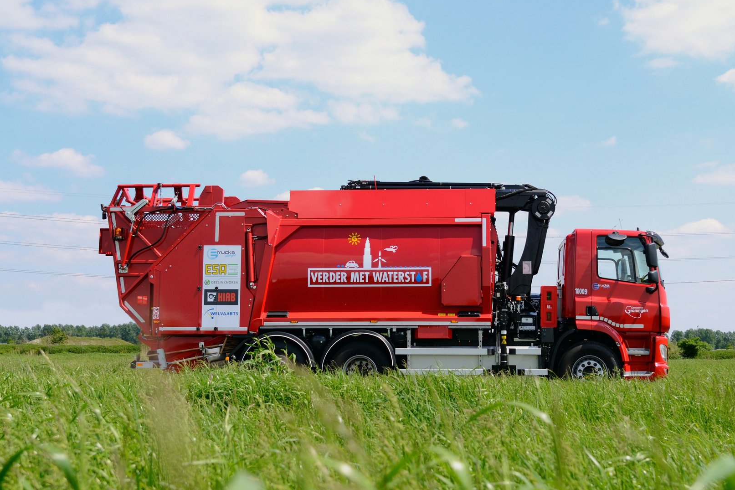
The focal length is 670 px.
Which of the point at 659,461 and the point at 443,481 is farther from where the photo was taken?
the point at 443,481

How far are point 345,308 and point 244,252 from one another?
211 cm

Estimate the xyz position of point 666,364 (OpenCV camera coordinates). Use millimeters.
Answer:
(5564, 2229, 12211)

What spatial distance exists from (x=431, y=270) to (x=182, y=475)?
9849mm

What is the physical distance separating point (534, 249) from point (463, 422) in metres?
9.36

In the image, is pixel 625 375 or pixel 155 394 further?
pixel 625 375

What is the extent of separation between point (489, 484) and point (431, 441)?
0.81 m

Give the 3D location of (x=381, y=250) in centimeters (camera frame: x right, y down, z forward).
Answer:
(25, 9, 1199)

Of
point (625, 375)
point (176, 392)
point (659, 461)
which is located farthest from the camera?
point (625, 375)

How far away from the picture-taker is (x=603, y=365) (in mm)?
11702

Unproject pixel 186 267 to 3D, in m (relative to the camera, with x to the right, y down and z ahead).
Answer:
(-3.30, 0.41, 12.37)

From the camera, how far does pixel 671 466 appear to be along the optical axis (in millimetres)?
3095

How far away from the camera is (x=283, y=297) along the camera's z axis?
1211 cm

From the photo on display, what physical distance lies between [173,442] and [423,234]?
10033 millimetres

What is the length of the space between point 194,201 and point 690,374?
358 inches

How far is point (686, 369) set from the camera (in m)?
21.2

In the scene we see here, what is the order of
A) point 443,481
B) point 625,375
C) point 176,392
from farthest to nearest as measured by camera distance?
point 625,375 > point 176,392 > point 443,481

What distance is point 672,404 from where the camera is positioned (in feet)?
20.4

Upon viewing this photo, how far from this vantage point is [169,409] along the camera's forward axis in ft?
8.83

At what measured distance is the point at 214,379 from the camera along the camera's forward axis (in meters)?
6.78

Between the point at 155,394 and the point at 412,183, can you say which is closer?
the point at 155,394

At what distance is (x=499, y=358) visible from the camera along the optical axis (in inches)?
466

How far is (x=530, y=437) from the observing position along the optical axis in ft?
12.4
